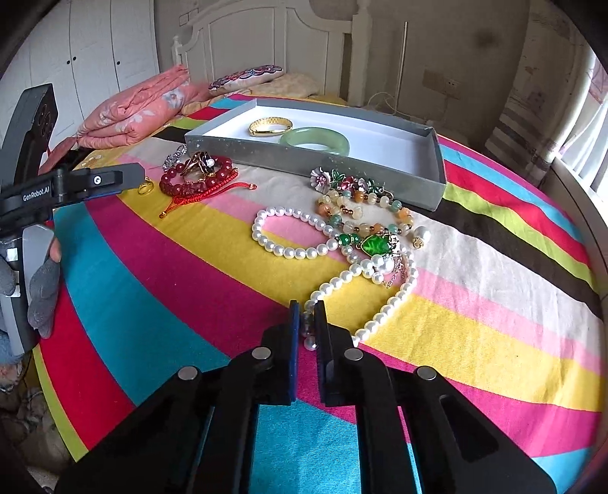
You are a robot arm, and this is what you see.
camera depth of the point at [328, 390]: 0.06 meters
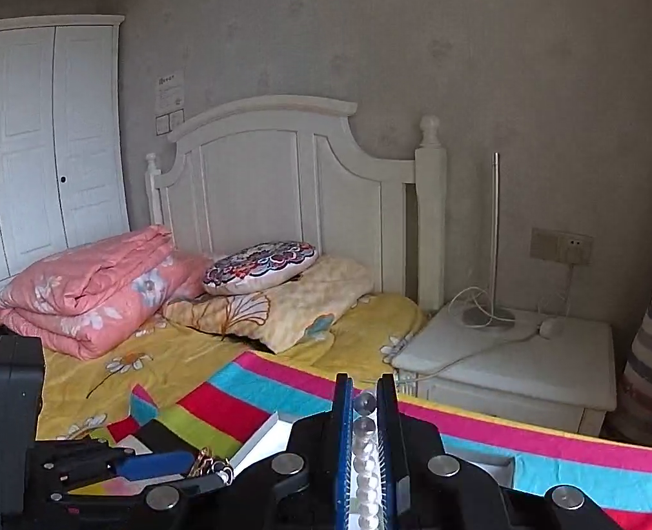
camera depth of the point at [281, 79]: 1.38 meters
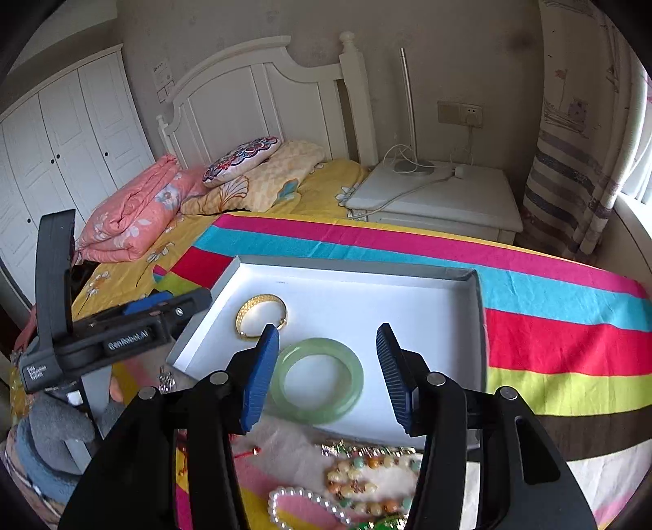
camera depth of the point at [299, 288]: 0.29 meters
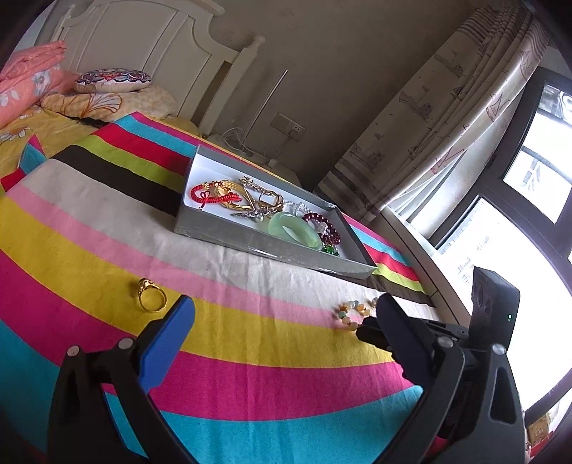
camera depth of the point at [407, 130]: 0.80 meters
